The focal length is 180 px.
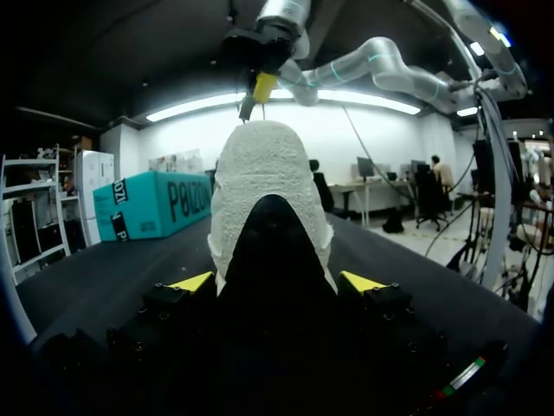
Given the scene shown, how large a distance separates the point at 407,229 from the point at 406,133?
2.62m

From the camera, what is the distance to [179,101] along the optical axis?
2464 millimetres

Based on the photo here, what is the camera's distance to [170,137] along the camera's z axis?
9.942 ft

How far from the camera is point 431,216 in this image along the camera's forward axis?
7.410ft

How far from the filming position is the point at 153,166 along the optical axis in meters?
3.04

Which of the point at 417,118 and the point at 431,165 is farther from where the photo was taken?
the point at 417,118

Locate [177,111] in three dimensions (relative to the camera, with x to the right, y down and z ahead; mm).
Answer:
(-1858, -1883, 2650)

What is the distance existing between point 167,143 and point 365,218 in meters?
4.10

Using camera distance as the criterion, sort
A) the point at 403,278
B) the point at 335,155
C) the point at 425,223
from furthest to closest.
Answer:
the point at 335,155
the point at 425,223
the point at 403,278

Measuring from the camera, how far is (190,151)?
10.127ft

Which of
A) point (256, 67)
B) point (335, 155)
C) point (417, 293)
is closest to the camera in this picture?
point (417, 293)

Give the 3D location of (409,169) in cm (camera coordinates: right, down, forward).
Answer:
(310.7, -101.9, 340.4)

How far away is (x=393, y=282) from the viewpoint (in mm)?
123

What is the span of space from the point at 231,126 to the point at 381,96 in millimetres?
3070

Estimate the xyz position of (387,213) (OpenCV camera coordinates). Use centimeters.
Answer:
(246.6, 2.0, 360.0)

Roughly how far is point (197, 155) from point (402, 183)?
401.6cm

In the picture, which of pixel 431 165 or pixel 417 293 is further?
pixel 431 165

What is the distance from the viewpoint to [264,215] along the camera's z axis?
0.07 metres

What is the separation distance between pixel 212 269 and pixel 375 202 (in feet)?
13.17

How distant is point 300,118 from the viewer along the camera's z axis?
319.1cm

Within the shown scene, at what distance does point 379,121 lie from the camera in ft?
10.81

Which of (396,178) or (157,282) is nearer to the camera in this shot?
(157,282)

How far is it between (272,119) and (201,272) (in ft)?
11.51
